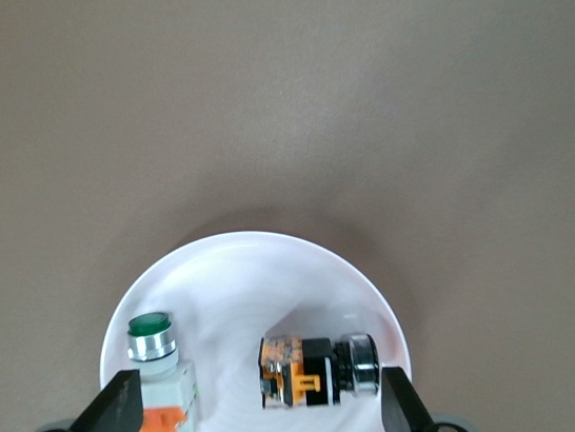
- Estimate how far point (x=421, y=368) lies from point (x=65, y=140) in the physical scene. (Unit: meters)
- 0.262 m.
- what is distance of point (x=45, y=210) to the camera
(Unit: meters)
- 0.250 m.
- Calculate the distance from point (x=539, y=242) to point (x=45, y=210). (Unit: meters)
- 0.304 m.
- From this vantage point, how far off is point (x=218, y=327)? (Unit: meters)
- 0.255 m.
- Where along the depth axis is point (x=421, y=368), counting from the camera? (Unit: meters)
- 0.257 m.
